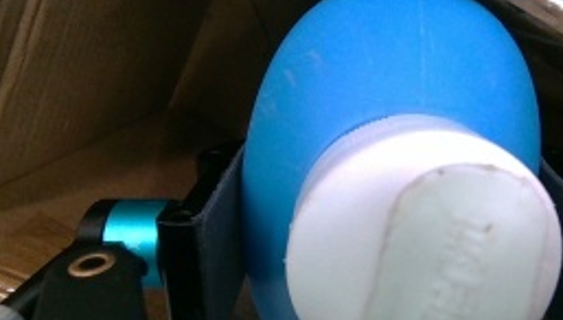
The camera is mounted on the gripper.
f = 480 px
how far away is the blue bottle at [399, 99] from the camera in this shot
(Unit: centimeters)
7.5 cm.
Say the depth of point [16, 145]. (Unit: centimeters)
12.5 cm.
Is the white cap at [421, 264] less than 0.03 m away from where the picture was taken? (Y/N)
N.
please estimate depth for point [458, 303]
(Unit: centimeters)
6.1 cm.
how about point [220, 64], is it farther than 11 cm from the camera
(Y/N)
Y.
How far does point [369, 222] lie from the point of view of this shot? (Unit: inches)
2.4 in.
